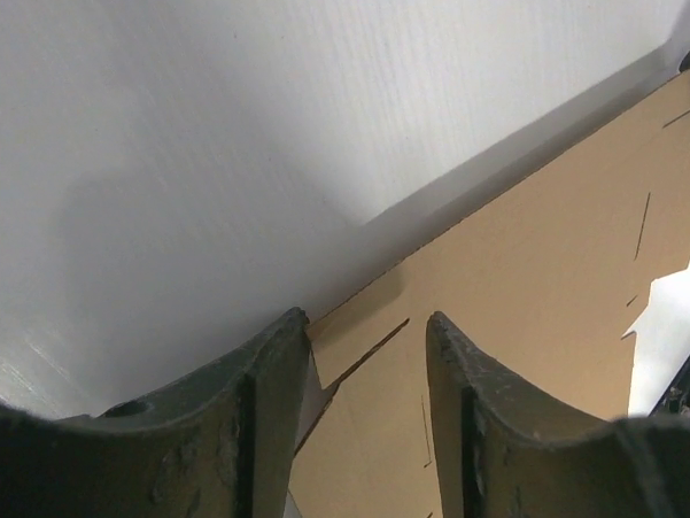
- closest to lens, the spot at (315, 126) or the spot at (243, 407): spot at (243, 407)
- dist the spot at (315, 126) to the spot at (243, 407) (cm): 8
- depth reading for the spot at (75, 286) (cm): 11
